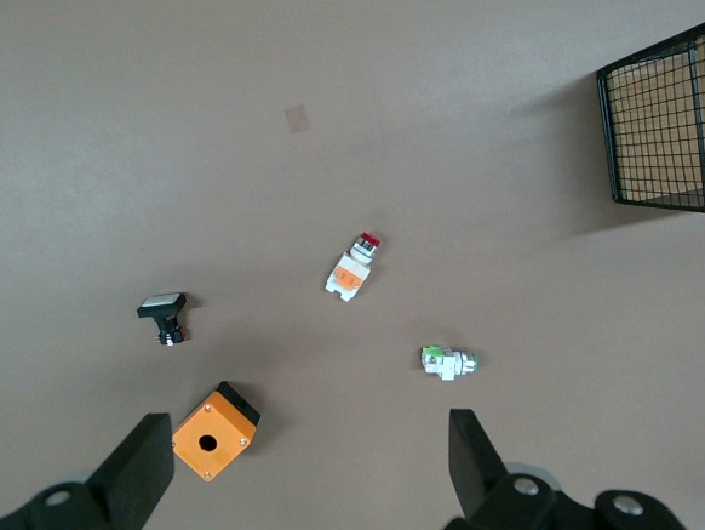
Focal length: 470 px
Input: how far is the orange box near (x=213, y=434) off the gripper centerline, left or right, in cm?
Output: 14.4 centimeters to the left to line up with the orange box near (x=213, y=434).
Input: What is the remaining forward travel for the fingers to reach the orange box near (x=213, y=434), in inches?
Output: I'd say 14.8 inches.
